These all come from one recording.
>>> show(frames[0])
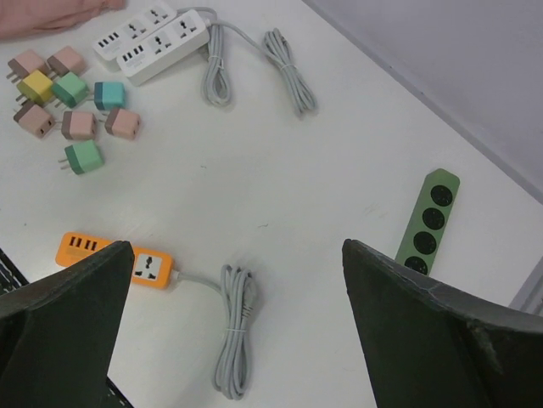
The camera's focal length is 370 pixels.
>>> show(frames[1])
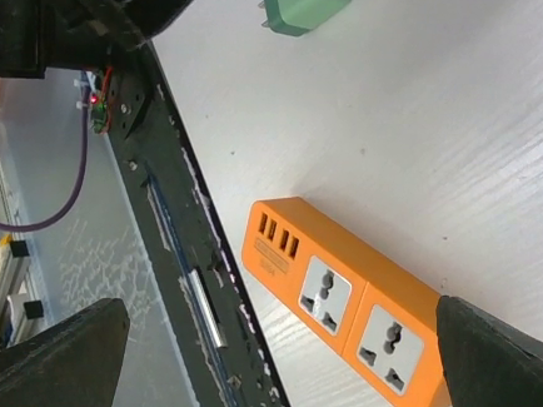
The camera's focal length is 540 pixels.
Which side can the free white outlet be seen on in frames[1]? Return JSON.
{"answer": "right"}
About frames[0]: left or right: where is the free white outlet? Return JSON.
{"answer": "left"}
